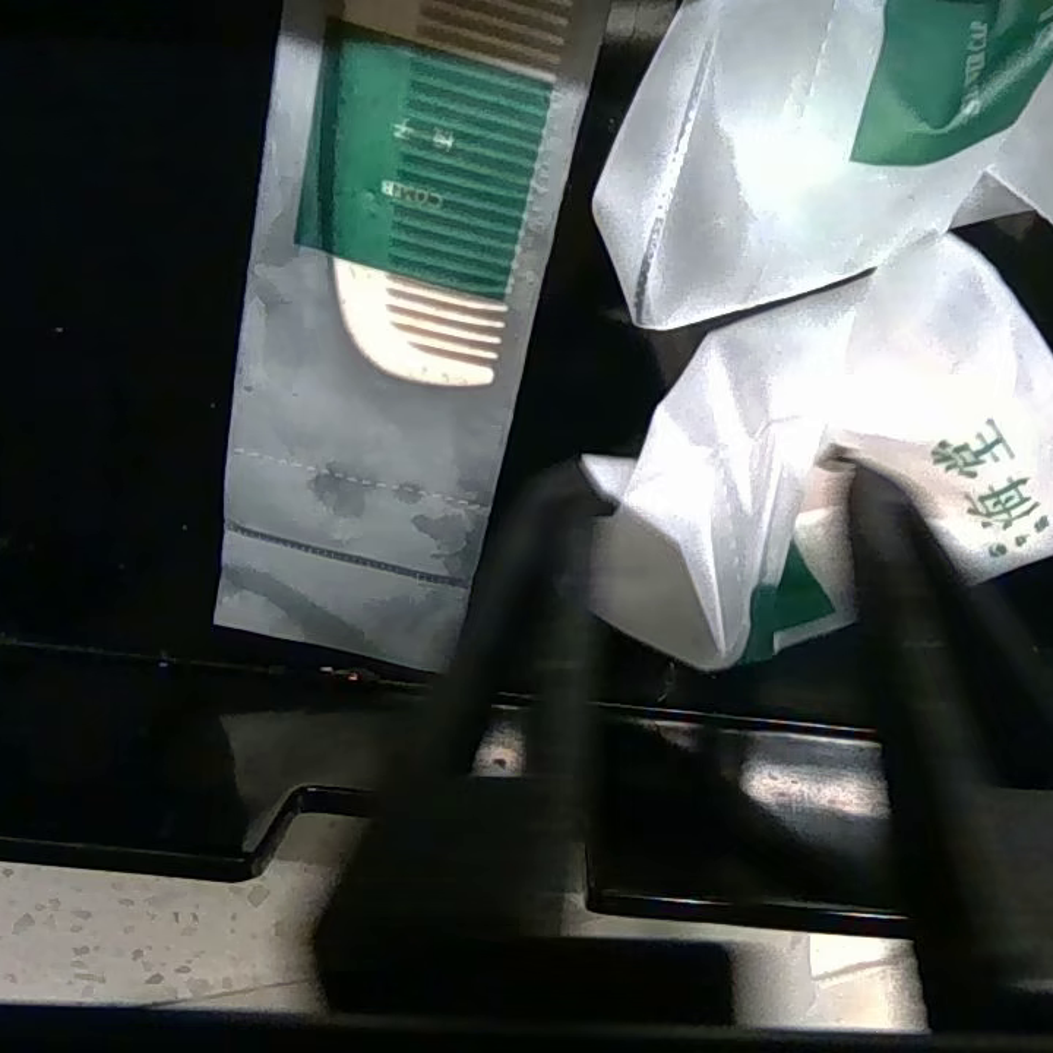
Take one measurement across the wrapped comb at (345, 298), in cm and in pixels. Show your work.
True span ≈ 4.0 cm
Edges: (248, 277), (526, 339)
Span in the image = sqrt((526 - 248)^2 + (339 - 277)^2) = 285 px
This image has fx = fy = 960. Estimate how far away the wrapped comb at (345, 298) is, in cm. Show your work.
Depth = focal length * true span / span in the image = 960 * 4.0 / 285 = 13.5 cm
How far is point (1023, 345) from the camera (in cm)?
11.8
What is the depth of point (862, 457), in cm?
12.1
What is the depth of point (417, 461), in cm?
14.3
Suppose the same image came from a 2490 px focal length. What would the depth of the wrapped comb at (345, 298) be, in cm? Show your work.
Depth = focal length * true span / span in the image = 2490 * 4.0 / 285 = 34.9 cm
